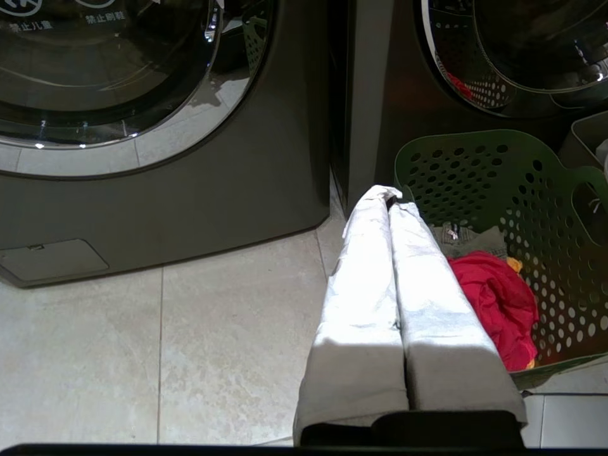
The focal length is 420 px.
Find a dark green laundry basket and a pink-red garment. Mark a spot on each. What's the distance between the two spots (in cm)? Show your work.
Dark green laundry basket: at (513, 184), depth ≈ 75.2 cm
Pink-red garment: at (494, 297), depth ≈ 65.8 cm
Offset in the image plane ≈ 20.3 cm
Depth offset = 75.2 - 65.8 = 9.4 cm
Total distance = √(offset in the image plane² + depth offset²) = √(20.3² + 9.4²) = 22.4 cm
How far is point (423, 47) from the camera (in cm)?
57.5
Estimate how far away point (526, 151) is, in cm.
69.9
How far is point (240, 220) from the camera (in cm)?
81.1
